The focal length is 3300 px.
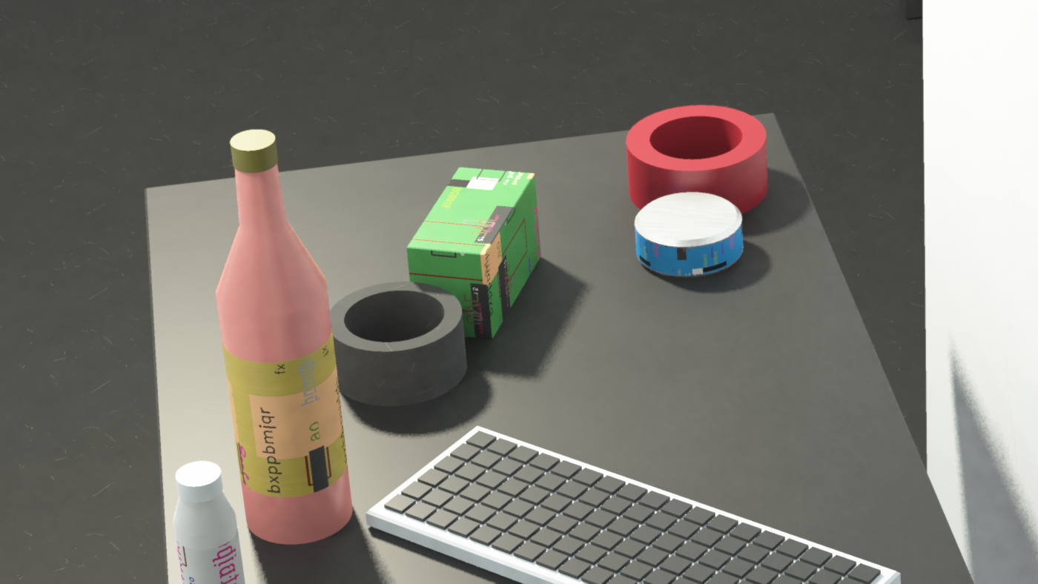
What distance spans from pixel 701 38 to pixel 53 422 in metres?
1.140

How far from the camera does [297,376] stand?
225.1 centimetres

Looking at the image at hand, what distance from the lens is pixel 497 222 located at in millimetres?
2540

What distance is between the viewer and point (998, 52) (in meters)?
2.548

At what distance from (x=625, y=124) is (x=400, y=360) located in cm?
174.7

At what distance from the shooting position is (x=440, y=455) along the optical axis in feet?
7.798

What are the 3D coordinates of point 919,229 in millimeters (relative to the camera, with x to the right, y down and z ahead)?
(470, -74, 3876)

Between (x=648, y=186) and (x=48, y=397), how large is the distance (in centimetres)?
120.8

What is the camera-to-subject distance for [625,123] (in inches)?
163.75

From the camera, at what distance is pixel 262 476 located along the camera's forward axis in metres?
2.294

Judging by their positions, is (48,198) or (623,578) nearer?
(623,578)

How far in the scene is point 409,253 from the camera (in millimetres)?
2519

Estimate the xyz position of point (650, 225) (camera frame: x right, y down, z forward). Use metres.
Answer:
(0.104, -0.052, 2.603)

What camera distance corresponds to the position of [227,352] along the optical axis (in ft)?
7.413

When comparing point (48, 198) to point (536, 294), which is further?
point (48, 198)

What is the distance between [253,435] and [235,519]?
0.288 feet

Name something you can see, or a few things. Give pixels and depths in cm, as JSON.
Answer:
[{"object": "bottle", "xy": [280, 363], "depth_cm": 224.2}]

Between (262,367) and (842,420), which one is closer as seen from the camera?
(262,367)
